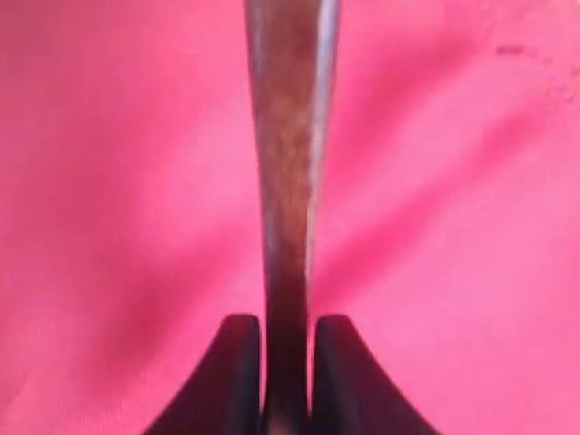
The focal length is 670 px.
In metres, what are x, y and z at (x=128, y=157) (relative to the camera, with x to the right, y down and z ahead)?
(-0.045, -0.017, 0.185)

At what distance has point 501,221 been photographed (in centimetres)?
18.9

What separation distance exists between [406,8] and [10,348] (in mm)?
145

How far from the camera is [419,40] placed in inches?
6.95

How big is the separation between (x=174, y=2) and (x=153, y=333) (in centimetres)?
9.3

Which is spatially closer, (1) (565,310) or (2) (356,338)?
(2) (356,338)

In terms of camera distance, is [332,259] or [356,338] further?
[332,259]

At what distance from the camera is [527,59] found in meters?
0.18

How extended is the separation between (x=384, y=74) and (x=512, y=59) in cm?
3.5

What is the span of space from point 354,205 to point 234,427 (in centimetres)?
11.0

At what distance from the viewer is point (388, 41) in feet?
0.58

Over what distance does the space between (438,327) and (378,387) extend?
109mm

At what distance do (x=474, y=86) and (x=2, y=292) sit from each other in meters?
0.14

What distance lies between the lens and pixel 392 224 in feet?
0.61

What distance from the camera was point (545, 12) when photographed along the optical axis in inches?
7.11

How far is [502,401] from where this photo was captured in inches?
7.96

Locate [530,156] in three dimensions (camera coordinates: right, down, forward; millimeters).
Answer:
(66, -17, 185)

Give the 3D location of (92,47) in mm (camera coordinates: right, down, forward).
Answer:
(-54, -46, 180)

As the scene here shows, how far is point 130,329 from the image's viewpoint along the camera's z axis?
194 millimetres

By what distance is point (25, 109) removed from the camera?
18.3 centimetres
